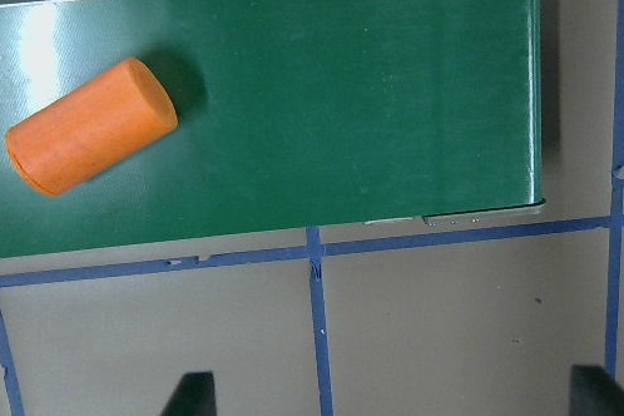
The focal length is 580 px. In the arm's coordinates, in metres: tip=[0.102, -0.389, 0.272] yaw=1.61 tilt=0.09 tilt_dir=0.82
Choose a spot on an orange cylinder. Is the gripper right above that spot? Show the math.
Orange cylinder: pixel (115, 114)
Going straight down, the gripper lands at: (345, 207)
Error right in the picture ~ -0.128 m
Error up in the picture ~ 0.063 m
Picture right, in the arm's axes = (cos(yaw), sin(yaw)) = (cos(1.61), sin(1.61)) = (-0.039, 0.999)
Picture up, in the arm's axes = (-sin(yaw), cos(yaw)) = (-0.999, -0.039)
Move = error right * picture right + error up * picture up = -0.128 * (-0.039, 0.999) + 0.063 * (-0.999, -0.039) = (-0.058, -0.130) m
New position = tip + move = (0.102, -0.389) + (-0.058, -0.130) = (0.044, -0.519) m
Distance to move = sqrt((-0.058)**2 + (-0.130)**2) = 0.142 m
Lined up (within 0.02 m)? 0.142 >= 0.02, so no
